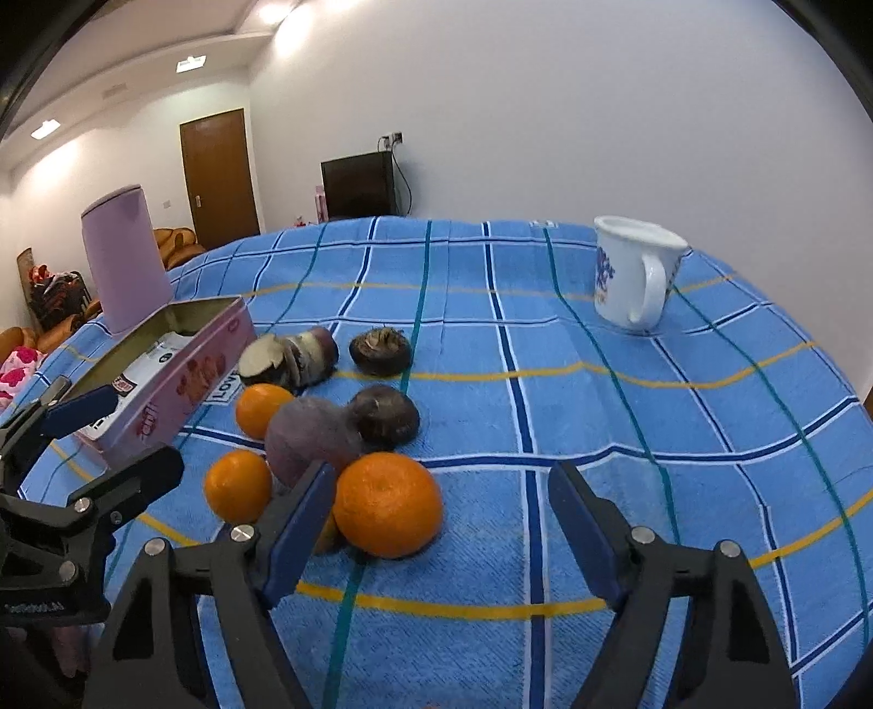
<question>For the quickest grab of the mug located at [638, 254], should the gripper parked at the left or right edge of the picture be used?</question>
<answer>right</answer>
<question>Scanning the image from left to right, is the dark round fruit located at [380, 353] passed before the mug?</question>
<answer>yes</answer>
<question>Tap the small orange located at [238, 486] on its left side, camera view. Does the small orange located at [238, 486] end up farther or closer, relative to the large orange located at [389, 500]?</question>
<answer>closer</answer>
<question>With +z pointing forward from the camera, does the mug have the lesser z coordinate compared with the large orange located at [389, 500]?</question>
<answer>no</answer>
<question>If the arm adds an item to the left end of the row formed by the large orange located at [389, 500] and the small orange located at [238, 486], which one does it go next to, the large orange located at [389, 500] or the small orange located at [238, 486]?</question>
<answer>the small orange</answer>
<question>Would the camera flash's light be weaker by the time it reached the small orange located at [238, 486] than at the mug?</question>
<answer>no</answer>
